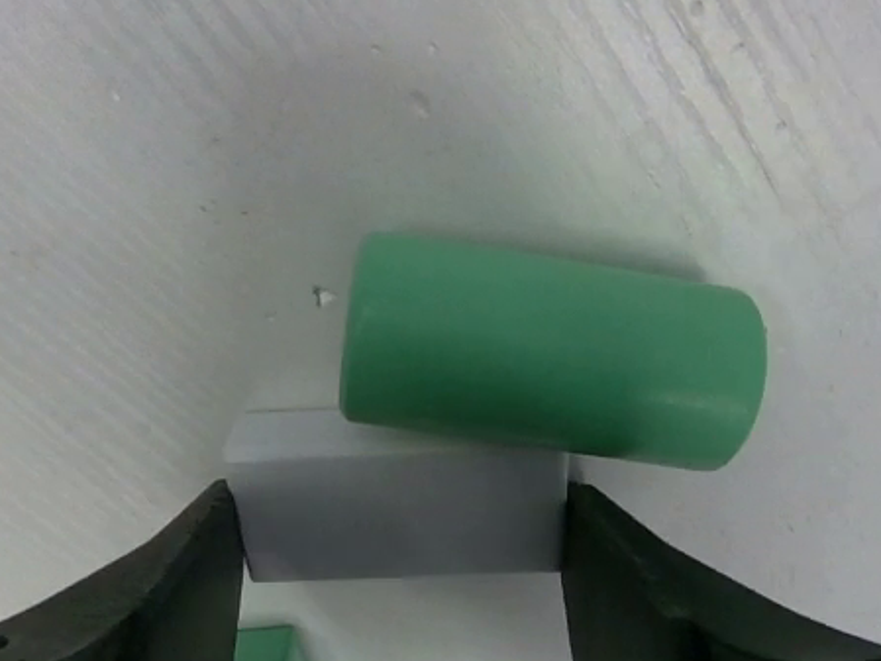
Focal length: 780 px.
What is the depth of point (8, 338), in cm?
13.6
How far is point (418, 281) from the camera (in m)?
0.108
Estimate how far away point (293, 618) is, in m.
0.166
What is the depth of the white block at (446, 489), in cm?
13.8
